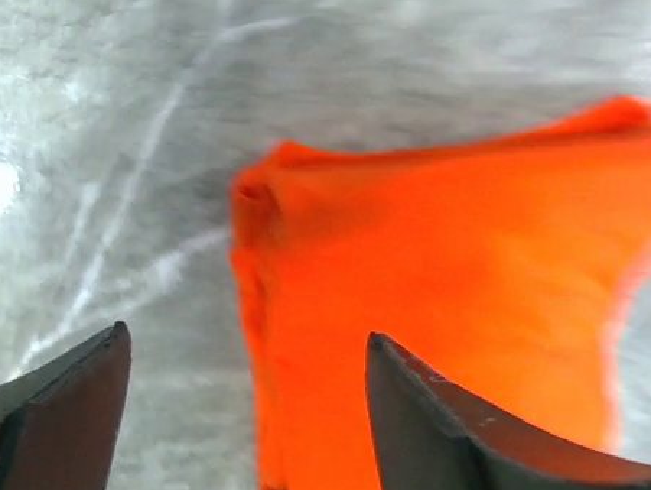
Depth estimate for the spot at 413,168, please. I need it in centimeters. 22.9 centimeters
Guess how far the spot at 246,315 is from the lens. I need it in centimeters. 24.7 centimeters
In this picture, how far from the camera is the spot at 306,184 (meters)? 0.210 meters
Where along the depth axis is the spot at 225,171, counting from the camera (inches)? 8.8 inches
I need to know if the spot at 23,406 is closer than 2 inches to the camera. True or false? false
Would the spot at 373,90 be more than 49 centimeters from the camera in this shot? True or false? false
